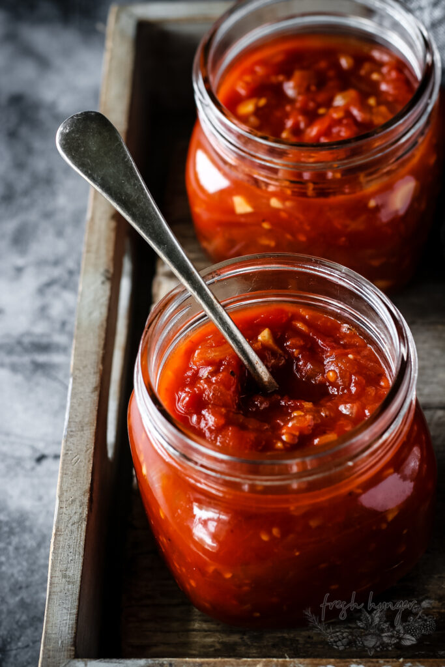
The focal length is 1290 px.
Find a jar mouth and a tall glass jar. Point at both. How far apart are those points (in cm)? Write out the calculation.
Jar mouth: at (304, 454), depth ≈ 34.7 cm
Tall glass jar: at (288, 494), depth ≈ 35.0 cm
Gap across the image ≈ 1.2 cm
Depth gap = 35.0 - 34.7 = 0.3 cm
Distance = √(gap across the image² + depth gap²) = √(1.2² + 0.3²) = 1.2 cm
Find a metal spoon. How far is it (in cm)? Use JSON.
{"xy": [146, 217], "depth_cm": 37.0}
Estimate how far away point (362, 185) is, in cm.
42.5
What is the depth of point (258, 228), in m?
0.441
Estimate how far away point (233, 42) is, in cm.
46.9
